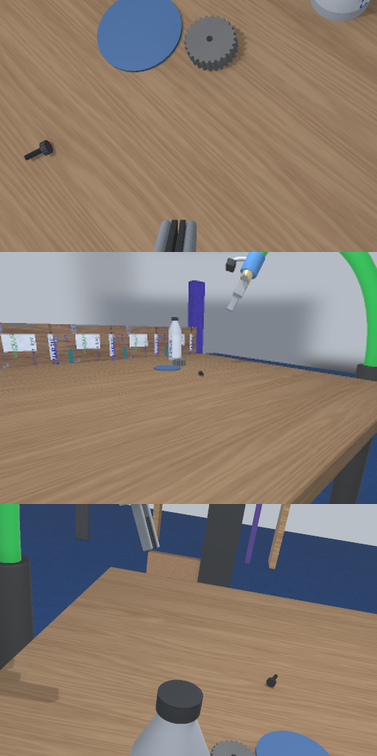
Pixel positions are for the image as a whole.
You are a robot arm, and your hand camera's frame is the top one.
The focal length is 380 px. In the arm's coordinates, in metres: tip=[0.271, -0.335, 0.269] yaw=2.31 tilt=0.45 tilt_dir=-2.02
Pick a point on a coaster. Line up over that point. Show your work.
Coaster: pixel (139, 31)
Spot straight below the gripper: (236, 233)
Error right in the picture ≈ -0.099 m
Error up in the picture ≈ 0.200 m
Picture right, in the arm's axes = (cos(yaw), sin(yaw)) = (cos(2.31), sin(2.31)) = (-0.674, 0.739)
Picture up, in the arm's axes = (-sin(yaw), cos(yaw)) = (-0.739, -0.674)
Move = error right · picture right + error up · picture up = -0.099 · (-0.674, 0.739) + 0.200 · (-0.739, -0.674) = (-0.081, -0.208) m
Goal = tip + move = (0.271, -0.335) + (-0.081, -0.208) = (0.190, -0.543) m
Distance to move = √((-0.081)² + (-0.208)²) = 0.223 m
Lined up before the move (within 0.02 m)? 0.223 ≥ 0.02, so no
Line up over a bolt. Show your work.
Bolt: pixel (42, 149)
Spot straight below the gripper: (236, 233)
Error right in the picture ≈ -0.186 m
Error up in the picture ≈ 0.075 m
Picture right, in the arm's axes = (cos(yaw), sin(yaw)) = (cos(2.31), sin(2.31)) = (-0.674, 0.739)
Picture up, in the arm's axes = (-sin(yaw), cos(yaw)) = (-0.739, -0.674)
Move = error right · picture right + error up · picture up = -0.186 · (-0.674, 0.739) + 0.075 · (-0.739, -0.674) = (0.070, -0.188) m
Goal = tip + move = (0.271, -0.335) + (0.070, -0.188) = (0.341, -0.523) m
Distance to move = √(0.070² + (-0.188)²) = 0.201 m
Lined up before the move (within 0.02 m)? 0.201 ≥ 0.02, so no
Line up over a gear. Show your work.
Gear: pixel (211, 43)
Spot straight below the gripper: (236, 233)
Error right in the picture ≈ -0.019 m
Error up in the picture ≈ 0.171 m
Picture right, in the arm's axes = (cos(yaw), sin(yaw)) = (cos(2.31), sin(2.31)) = (-0.674, 0.739)
Picture up, in the arm's axes = (-sin(yaw), cos(yaw)) = (-0.739, -0.674)
Move = error right · picture right + error up · picture up = -0.019 · (-0.674, 0.739) + 0.171 · (-0.739, -0.674) = (-0.114, -0.129) m
Goal = tip + move = (0.271, -0.335) + (-0.114, -0.129) = (0.157, -0.464) m
Distance to move = √((-0.114)² + (-0.129)²) = 0.172 m
Lined up before the move (within 0.02 m)? 0.172 ≥ 0.02, so no
